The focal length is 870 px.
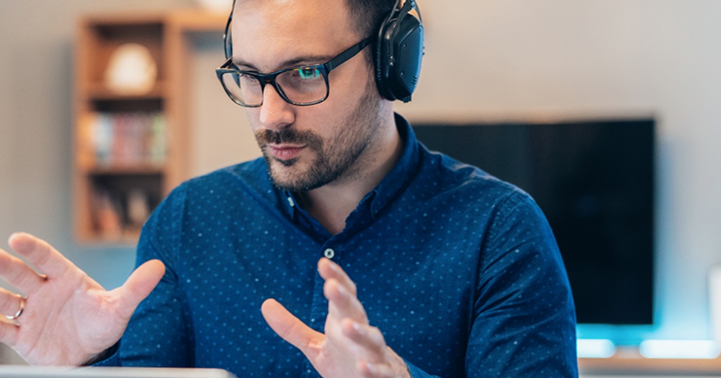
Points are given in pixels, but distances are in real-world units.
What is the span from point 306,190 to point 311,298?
0.16 meters

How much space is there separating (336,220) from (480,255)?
0.24 metres

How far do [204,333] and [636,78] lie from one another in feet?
9.04

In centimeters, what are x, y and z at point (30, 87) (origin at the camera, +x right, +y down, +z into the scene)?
(-150, -46, 391)

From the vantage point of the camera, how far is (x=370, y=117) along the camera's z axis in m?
1.33

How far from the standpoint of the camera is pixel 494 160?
352cm

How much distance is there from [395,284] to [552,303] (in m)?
0.23

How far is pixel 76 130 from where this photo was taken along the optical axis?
11.9ft

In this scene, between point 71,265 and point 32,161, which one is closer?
point 71,265

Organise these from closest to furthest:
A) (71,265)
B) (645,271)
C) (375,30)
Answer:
(71,265), (375,30), (645,271)

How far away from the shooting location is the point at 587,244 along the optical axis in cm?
346

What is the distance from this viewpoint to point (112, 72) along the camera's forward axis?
3642mm

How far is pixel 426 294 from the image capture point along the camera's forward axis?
1258 millimetres

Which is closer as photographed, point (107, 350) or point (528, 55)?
point (107, 350)

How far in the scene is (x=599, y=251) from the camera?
3.45 m

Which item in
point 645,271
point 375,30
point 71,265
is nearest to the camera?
point 71,265

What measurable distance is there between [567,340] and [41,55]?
3329 mm

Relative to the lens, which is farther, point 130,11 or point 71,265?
point 130,11

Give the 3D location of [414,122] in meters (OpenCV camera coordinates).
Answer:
(0.22, -0.27, 3.59)

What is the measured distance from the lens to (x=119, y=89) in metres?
3.58

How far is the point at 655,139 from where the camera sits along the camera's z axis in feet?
11.4

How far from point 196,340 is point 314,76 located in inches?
17.7

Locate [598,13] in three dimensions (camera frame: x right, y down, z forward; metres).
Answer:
(0.98, -0.72, 3.65)
